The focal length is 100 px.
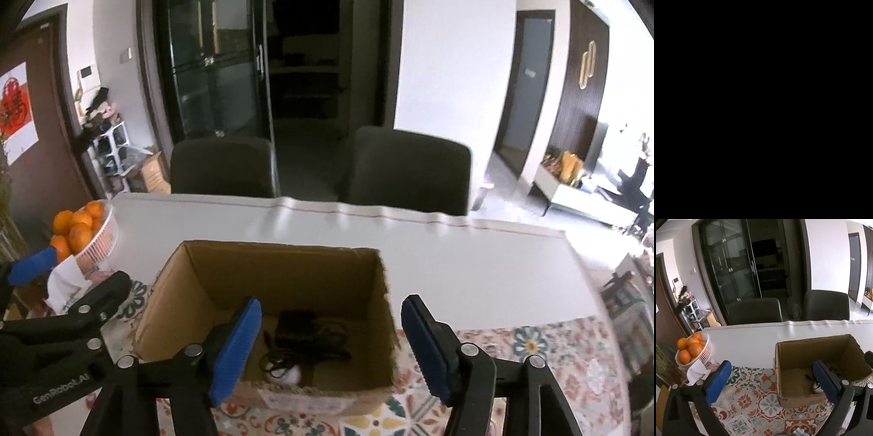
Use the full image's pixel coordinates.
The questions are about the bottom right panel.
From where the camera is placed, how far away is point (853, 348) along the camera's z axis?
21.1 cm

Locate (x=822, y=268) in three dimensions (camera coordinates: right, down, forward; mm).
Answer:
(709, -765, 989)

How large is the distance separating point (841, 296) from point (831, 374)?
0.785 metres

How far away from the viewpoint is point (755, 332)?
571mm

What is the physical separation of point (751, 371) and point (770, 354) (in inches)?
4.40

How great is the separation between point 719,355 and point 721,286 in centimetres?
137.8

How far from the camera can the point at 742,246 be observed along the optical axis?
1061mm

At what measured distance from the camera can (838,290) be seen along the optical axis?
1.114 m

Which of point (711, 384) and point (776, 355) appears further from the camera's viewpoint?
point (776, 355)

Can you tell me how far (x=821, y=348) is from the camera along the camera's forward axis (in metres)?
0.257

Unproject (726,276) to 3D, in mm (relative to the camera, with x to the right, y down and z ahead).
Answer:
(-591, -785, 1374)

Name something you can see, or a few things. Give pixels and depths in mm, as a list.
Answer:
- patterned tile-print tablecloth (750, 399): 288 mm

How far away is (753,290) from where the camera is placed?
147.4cm

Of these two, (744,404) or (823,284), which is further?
(823,284)

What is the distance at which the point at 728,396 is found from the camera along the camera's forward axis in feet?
0.993

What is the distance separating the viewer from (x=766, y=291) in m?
3.210

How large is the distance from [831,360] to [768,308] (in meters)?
0.459

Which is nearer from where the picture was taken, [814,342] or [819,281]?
[814,342]
